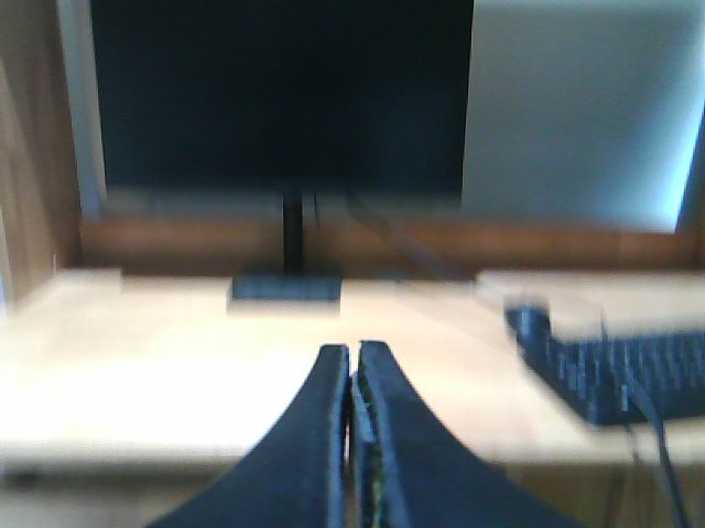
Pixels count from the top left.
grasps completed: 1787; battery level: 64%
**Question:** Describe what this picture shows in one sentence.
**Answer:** A blurry view past dark gripper fingers shows a light-coloured desk with a dark monitor on a stand and a black keyboard off to the right, in front of a pale window-like panel.

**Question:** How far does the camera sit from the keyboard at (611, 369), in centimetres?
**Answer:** 59.6cm

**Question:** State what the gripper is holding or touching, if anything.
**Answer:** The gripper doesn't appear to be holding or touching anything.

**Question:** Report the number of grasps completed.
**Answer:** 1787 grasps

